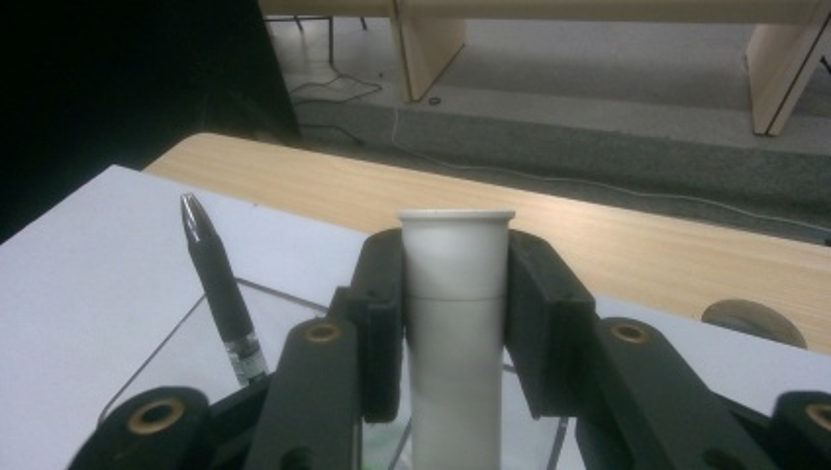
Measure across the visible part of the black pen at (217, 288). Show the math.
True size ~ 1.0 cm
Edges: (206, 293), (235, 282)
Size in pixels = sqrt((235 - 206)**2 + (293 - 282)**2) = 31 px
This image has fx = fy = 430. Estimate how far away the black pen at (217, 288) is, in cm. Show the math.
Distance = focal length * true size / size in pixels = 430 * 1.0 / 31 = 13.9 cm
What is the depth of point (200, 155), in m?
0.462
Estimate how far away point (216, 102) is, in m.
1.352
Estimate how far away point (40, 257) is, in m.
0.349
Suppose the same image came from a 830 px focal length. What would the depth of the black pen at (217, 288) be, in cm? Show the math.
Distance = focal length * true size / size in pixels = 830 * 1.0 / 31 = 26.8 cm
